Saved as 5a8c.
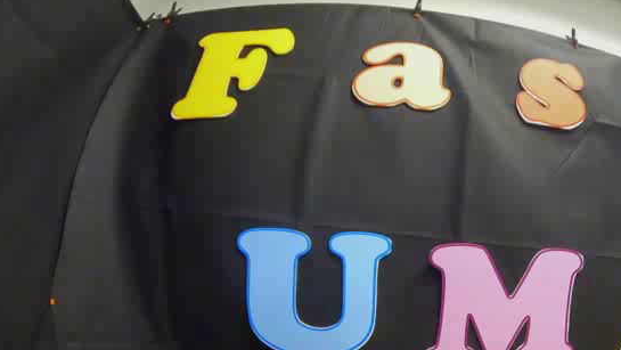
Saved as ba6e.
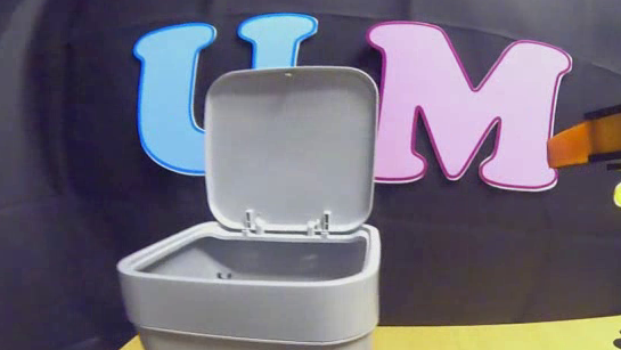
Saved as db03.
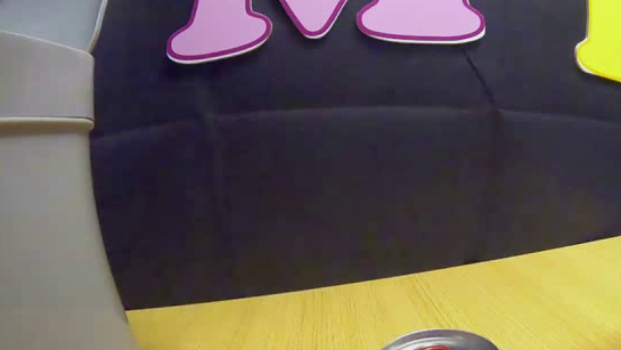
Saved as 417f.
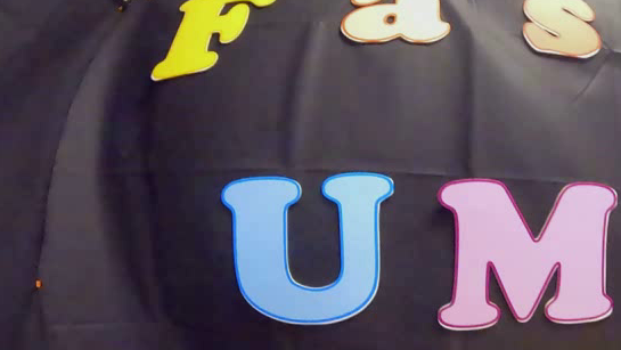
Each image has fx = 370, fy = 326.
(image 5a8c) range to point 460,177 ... 74.6 cm
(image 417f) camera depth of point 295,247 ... 67.5 cm
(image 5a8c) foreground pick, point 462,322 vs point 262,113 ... Point 462,322
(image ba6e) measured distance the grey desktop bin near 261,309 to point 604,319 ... 83.3 cm
